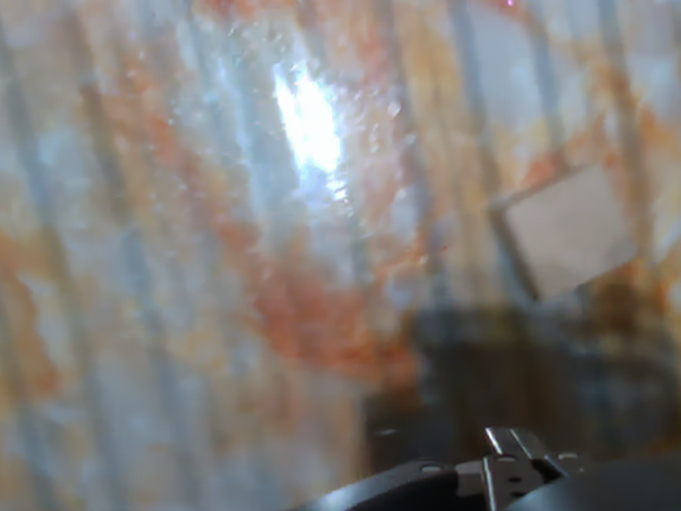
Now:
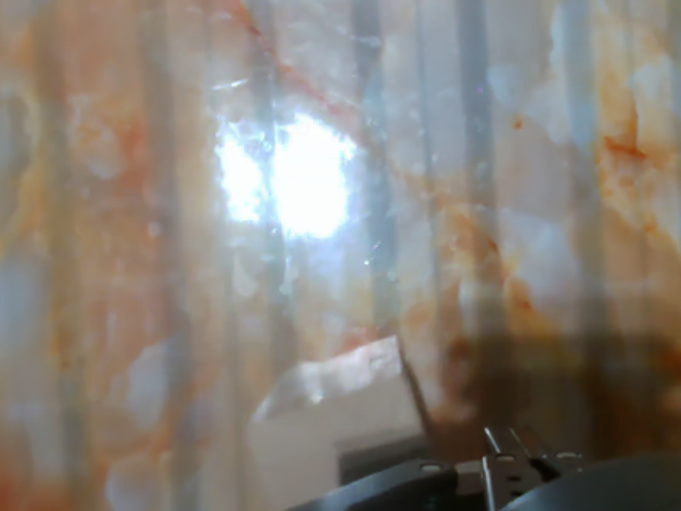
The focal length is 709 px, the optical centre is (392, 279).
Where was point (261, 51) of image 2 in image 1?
out of view
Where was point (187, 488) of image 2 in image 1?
[442, 277]
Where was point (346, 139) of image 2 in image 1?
[516, 20]
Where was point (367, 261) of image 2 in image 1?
[541, 104]
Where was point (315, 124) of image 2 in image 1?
[493, 13]
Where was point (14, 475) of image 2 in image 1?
[327, 285]
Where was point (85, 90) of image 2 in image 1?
[333, 13]
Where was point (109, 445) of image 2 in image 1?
[386, 256]
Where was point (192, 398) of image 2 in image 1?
[436, 216]
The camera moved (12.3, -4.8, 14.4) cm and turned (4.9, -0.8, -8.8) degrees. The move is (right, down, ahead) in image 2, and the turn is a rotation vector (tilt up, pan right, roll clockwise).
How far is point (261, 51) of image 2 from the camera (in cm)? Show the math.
In image 1: out of view, so can't triangulate
Estimated depth ≈ 30.5 cm
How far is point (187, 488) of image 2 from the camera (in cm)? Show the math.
In image 1: (442, 277)
Lens distortion: small
Without the rotation = (442, 277) rotated by (-4.9, 0.8, 8.8) degrees = (447, 346)
Parallax in x = 447 − 187 = 260 px
Pixels from centre = 447 − 392 = 55 px
Depth = (focal length × move right − pixels from centre × move ahead) / parallax = (709 × 12.3 − 55 × 14.4) / 260 = (8720.7 − 792) / 260 = 7928.7 / 260 = 30.5 cm
